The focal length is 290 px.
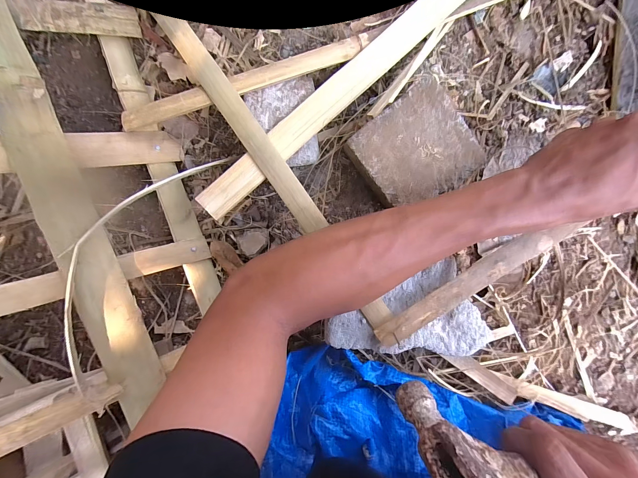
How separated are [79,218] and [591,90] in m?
0.552

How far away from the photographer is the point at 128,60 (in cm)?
29.9

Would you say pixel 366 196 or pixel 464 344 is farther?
pixel 366 196

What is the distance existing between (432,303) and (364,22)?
0.297 m

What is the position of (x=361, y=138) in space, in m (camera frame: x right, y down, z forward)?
(0.040, -0.095, 0.269)

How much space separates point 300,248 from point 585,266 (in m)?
0.371

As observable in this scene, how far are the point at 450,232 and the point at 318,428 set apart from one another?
9.45 inches

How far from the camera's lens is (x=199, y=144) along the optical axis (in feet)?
1.084

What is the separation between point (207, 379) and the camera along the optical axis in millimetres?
174

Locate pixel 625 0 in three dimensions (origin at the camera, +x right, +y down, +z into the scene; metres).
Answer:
(0.333, -0.259, 0.309)

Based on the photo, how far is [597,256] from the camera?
0.352m

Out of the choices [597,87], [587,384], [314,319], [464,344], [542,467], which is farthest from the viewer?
[587,384]

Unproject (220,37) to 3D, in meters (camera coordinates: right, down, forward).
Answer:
(-0.104, -0.214, 0.302)

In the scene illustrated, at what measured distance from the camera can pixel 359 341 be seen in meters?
0.299

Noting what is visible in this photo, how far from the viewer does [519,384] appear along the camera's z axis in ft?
1.128

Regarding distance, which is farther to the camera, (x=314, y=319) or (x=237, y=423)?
(x=314, y=319)

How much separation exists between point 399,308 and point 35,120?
0.367 m

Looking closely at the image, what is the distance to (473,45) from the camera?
317 mm

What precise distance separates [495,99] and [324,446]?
421 mm

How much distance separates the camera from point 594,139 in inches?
8.73

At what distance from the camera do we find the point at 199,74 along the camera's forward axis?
0.909ft

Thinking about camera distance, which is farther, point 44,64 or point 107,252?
point 44,64

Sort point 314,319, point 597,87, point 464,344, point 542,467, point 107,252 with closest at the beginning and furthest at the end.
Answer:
point 542,467 → point 314,319 → point 107,252 → point 464,344 → point 597,87
